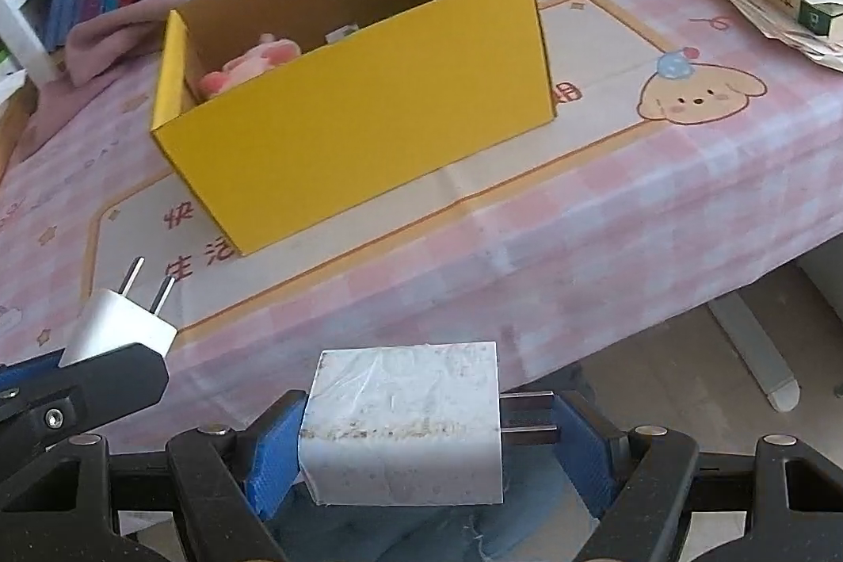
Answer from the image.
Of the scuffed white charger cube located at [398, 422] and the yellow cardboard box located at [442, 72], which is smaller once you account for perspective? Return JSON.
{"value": "scuffed white charger cube"}

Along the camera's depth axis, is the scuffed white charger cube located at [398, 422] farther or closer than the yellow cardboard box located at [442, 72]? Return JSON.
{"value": "closer"}

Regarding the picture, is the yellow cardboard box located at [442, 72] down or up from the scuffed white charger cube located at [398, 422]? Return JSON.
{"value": "up"}

